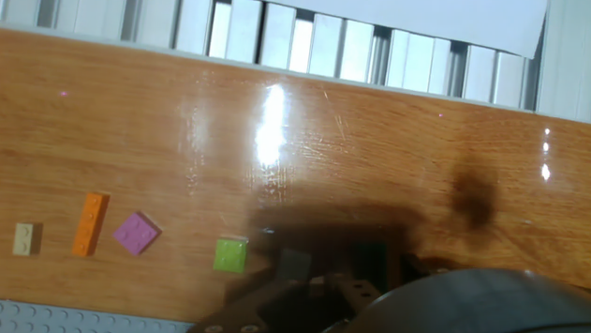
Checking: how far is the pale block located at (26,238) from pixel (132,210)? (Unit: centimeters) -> 5.1
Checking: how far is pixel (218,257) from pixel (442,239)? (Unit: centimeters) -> 12.3
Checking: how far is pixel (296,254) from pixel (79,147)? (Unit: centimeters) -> 12.8
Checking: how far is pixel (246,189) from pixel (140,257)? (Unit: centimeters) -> 6.6
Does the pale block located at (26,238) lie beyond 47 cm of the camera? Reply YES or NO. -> NO
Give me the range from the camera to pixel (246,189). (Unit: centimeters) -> 23.1
